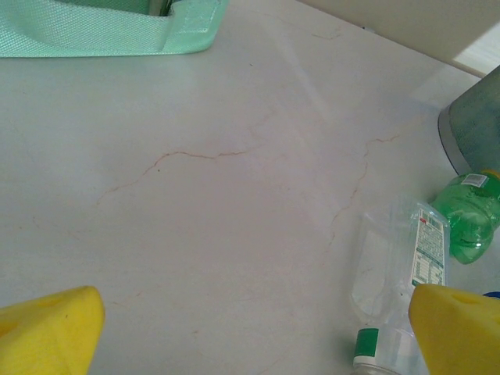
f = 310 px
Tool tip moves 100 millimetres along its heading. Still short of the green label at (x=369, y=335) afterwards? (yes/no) No
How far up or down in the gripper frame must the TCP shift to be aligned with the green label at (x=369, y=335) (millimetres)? 109 millimetres down
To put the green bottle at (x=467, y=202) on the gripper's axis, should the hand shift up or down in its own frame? Down
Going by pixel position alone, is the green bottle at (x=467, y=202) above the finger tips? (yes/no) Yes
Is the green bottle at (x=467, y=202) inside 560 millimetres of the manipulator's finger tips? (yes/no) Yes
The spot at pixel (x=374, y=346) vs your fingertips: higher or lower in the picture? Lower
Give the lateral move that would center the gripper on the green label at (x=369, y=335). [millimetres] 79 millimetres to the right
